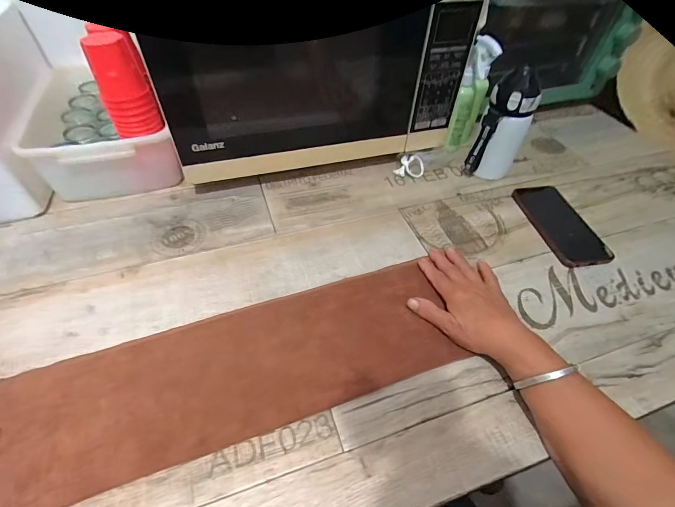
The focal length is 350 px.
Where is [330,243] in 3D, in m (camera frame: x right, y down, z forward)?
(-0.010, -0.014, 0.504)

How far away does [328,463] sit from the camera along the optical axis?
0.328 metres

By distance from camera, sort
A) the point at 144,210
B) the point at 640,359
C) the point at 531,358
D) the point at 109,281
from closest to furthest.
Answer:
the point at 531,358 < the point at 640,359 < the point at 109,281 < the point at 144,210

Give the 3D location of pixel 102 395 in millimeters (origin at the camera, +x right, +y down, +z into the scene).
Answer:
(-236, 142, 352)

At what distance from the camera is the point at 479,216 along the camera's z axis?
551 millimetres

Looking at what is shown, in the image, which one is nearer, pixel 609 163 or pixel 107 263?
pixel 107 263

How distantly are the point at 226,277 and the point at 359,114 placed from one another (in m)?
0.457

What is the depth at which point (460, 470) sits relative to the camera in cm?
32.2

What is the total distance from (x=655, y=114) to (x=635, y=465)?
79.7 centimetres

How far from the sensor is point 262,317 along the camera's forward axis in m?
0.410

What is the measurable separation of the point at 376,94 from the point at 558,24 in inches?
13.76

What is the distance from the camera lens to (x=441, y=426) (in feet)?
1.151

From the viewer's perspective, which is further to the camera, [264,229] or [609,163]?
[609,163]

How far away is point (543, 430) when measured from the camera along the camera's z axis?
0.335 meters

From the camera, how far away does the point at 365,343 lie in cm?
39.2

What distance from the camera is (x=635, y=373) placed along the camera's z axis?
38.6cm

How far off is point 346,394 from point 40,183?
528 millimetres

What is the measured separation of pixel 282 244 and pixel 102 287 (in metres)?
0.234

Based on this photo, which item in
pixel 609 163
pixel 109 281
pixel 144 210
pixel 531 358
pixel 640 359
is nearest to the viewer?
pixel 531 358

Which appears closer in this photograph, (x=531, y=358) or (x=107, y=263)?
(x=531, y=358)

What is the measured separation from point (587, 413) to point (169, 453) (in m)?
0.378

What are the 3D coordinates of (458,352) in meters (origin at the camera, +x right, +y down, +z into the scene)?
(0.131, 0.107, 0.381)

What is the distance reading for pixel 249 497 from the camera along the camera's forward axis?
309 mm
